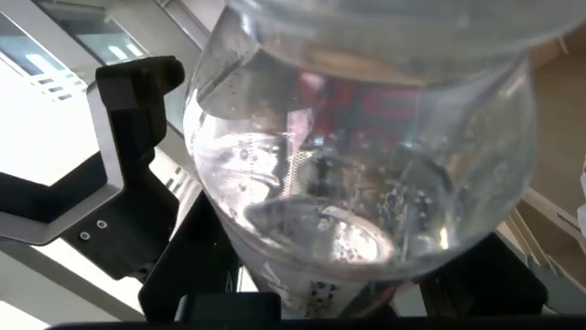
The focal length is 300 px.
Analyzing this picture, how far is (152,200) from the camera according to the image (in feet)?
0.75

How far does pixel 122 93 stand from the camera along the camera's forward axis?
17.1 cm

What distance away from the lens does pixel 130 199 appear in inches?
8.56

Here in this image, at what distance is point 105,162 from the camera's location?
0.653 ft

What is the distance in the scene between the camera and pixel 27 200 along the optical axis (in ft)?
0.71

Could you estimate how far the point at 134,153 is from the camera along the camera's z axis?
203 mm

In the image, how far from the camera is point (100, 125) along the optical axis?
0.18 meters

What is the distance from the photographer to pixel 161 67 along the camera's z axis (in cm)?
19.5

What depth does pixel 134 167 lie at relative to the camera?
0.21 m
